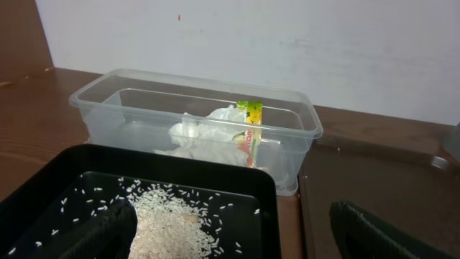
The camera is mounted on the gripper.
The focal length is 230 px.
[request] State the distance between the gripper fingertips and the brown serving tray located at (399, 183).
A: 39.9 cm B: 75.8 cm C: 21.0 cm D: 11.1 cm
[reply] A: 39.9 cm
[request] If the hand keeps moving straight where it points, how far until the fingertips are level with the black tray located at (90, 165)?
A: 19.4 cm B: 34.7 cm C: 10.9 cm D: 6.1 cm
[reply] A: 19.4 cm
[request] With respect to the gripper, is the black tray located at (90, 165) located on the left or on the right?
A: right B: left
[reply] B: left
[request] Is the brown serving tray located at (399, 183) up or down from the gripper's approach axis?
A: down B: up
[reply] A: down
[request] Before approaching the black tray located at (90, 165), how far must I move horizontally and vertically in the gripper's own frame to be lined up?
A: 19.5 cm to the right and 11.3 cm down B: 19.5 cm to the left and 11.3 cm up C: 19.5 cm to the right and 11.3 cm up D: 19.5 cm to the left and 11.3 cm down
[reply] D: 19.5 cm to the left and 11.3 cm down
